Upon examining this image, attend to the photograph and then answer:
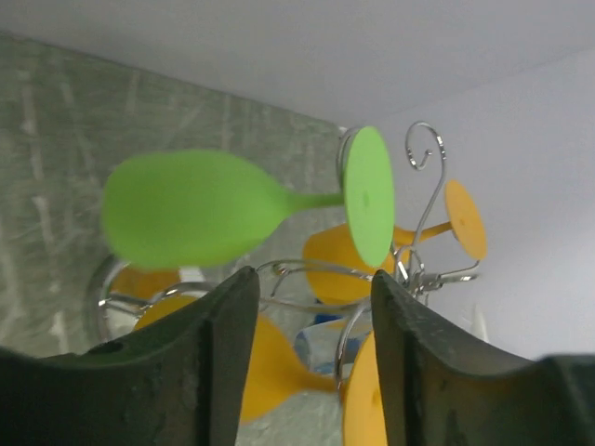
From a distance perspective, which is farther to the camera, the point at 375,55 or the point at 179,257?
the point at 375,55

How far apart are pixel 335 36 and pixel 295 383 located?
0.434 meters

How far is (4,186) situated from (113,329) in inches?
6.59

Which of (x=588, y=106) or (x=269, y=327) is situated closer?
(x=269, y=327)

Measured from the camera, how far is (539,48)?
2.014 ft

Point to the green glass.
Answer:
(188, 208)

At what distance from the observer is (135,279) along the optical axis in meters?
0.446

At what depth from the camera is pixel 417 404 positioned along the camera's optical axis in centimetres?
6.8

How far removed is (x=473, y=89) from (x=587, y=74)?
0.624 feet

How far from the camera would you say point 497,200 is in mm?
743

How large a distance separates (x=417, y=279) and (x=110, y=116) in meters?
0.391

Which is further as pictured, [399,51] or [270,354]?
[399,51]

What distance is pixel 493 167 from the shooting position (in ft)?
2.443

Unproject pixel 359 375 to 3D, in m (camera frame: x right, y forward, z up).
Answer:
(0.028, 0.178, -0.069)

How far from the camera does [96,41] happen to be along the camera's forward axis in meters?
0.448

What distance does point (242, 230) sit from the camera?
23.9 centimetres

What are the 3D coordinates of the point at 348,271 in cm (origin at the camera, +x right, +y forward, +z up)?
(5.0, 39.0, -4.8)

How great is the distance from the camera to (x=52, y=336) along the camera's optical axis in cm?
39.2
